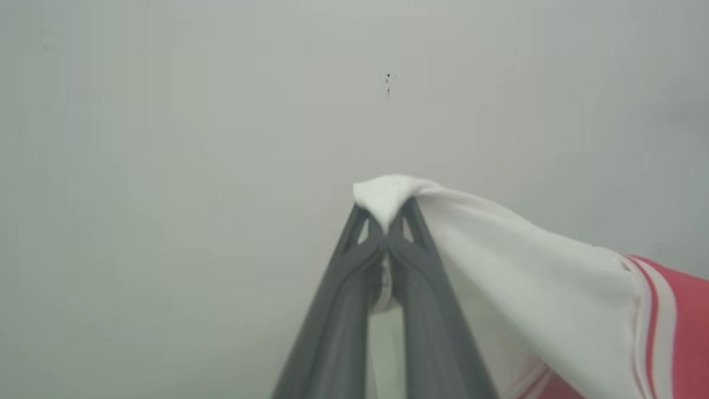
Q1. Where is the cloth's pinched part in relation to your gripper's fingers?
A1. The pinched part is between the tips of your gripper's two fingers.

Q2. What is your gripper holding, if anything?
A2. A white and red cloth

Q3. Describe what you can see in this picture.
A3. Two dark grey gripper fingers pinch a white and red cloth in front of a plain, pale grey surface.

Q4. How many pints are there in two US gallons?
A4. 16 pints

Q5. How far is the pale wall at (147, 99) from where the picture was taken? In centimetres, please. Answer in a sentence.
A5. The pale wall at (147, 99) sits 56.0 cm from the camera.

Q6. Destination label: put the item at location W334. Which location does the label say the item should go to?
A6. The item should go to location W334.

